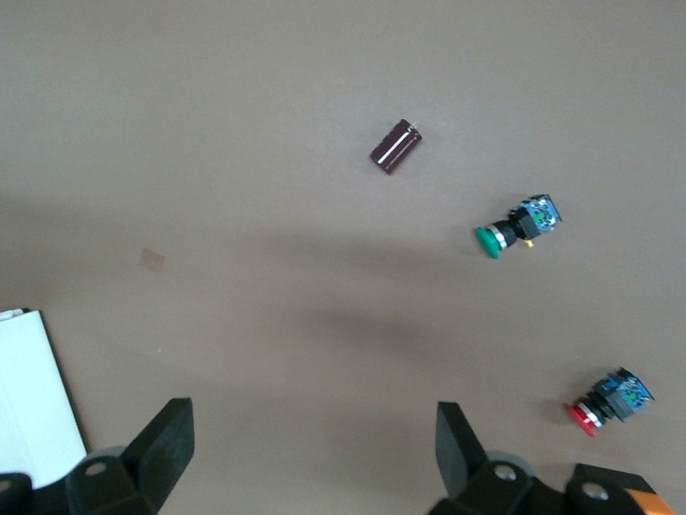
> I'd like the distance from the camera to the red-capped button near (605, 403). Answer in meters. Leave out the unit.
0.449
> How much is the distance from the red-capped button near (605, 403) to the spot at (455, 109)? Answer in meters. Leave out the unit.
0.358
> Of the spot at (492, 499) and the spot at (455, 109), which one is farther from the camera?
spot at (455, 109)
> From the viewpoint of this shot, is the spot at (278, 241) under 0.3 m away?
No.
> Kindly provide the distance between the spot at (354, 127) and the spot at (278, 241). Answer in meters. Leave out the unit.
0.154
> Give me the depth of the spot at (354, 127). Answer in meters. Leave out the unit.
0.449
